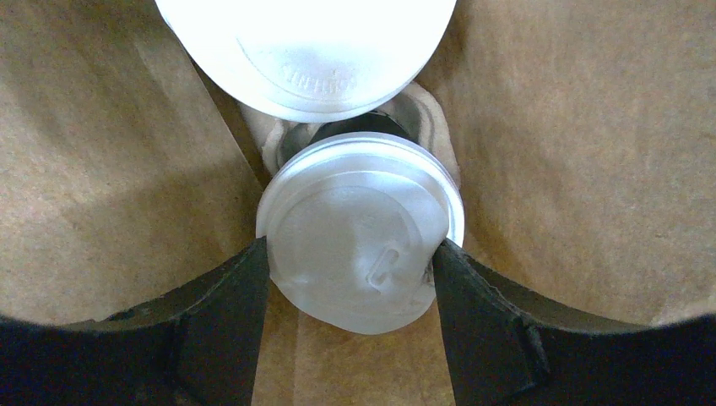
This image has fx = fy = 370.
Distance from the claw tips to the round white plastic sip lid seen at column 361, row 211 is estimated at 19 mm.
